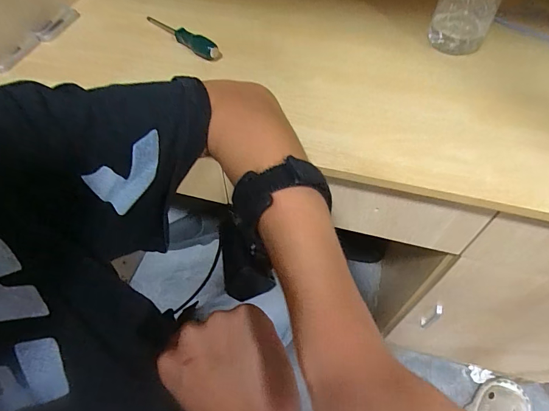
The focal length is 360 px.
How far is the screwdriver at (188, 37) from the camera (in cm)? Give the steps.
Edge pixels: (148, 16), (219, 59)
Actual span across the view ≈ 14.1 cm
Span in pixels = √((219 − 148)² + (59 − 16)²) = 83 px
Depth = focal length × actual span / span in pixels = 360 × 14.1 / 83 = 61.2 cm
